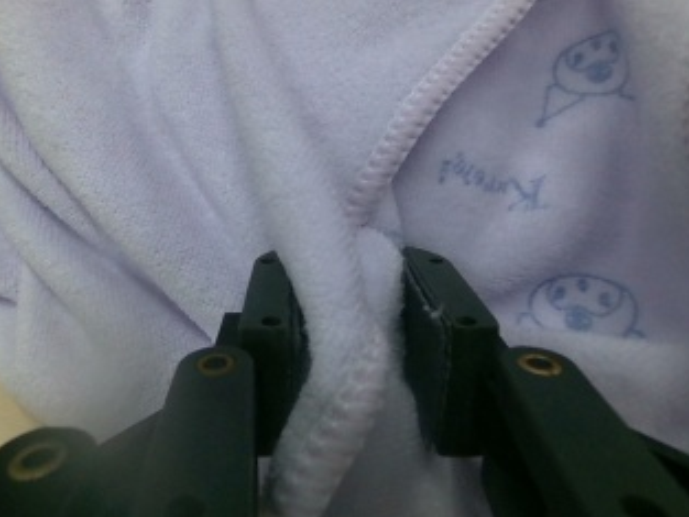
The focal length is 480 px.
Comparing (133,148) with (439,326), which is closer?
(439,326)

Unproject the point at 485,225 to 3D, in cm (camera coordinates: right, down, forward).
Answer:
(3.0, -0.7, 10.6)

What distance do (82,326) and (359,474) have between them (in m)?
0.085

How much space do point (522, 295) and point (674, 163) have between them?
36mm

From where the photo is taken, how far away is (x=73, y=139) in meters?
0.116

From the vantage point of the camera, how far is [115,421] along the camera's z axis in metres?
0.112

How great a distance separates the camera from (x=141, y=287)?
123 millimetres

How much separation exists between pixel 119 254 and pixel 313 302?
68mm

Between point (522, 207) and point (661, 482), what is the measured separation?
2.35 inches

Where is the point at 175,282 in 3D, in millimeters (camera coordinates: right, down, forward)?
(-39, 6, 108)

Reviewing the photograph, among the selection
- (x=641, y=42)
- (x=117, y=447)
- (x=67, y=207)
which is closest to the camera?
(x=117, y=447)

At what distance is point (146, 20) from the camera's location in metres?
0.139

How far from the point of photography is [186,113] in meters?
0.117

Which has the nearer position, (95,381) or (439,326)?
(439,326)

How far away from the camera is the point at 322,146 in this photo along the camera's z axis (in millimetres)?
99

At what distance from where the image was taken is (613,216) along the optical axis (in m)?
0.099

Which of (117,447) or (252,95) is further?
(252,95)

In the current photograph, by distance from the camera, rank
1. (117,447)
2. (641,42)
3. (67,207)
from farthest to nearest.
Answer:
1. (67,207)
2. (641,42)
3. (117,447)

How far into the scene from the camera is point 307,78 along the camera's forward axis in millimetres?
104

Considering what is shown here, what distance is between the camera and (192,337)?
0.116 m

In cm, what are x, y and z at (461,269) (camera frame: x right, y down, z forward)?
(2.5, 0.2, 10.8)

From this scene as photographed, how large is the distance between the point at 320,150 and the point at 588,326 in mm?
65

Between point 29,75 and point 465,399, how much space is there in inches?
5.23
